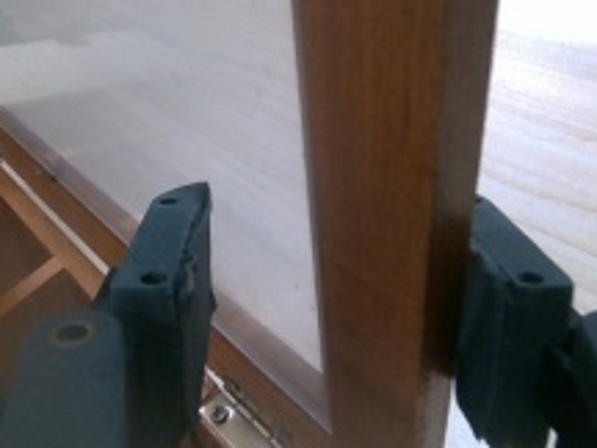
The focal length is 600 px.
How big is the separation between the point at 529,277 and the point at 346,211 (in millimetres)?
24

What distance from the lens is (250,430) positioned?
0.438 ft

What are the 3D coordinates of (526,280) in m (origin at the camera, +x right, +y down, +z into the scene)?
(0.027, 0.007, 0.075)

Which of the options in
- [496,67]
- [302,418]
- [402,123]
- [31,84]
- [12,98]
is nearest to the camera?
[402,123]

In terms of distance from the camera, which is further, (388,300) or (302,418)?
(302,418)

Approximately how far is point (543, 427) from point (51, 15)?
132 millimetres

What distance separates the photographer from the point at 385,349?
80 millimetres

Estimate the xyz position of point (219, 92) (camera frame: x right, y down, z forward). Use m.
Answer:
(-0.011, -0.018, 0.083)

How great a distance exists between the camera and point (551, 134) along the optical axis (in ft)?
0.806

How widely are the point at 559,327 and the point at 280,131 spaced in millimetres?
41

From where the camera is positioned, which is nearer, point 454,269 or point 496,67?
point 454,269

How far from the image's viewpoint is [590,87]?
257 mm

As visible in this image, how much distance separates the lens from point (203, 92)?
0.282 ft

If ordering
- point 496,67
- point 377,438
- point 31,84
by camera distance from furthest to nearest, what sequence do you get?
1. point 496,67
2. point 31,84
3. point 377,438

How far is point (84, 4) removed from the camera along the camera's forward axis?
111 millimetres

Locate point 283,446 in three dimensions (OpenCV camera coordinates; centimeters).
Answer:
(-0.3, 4.8, 13.2)

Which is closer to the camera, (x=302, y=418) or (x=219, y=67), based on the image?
(x=219, y=67)

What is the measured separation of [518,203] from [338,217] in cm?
17.1

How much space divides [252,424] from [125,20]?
8.7 cm

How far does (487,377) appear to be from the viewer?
3.06 inches

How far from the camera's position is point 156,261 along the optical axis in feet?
0.245

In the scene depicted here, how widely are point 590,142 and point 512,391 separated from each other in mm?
190

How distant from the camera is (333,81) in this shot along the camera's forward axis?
6.4 cm
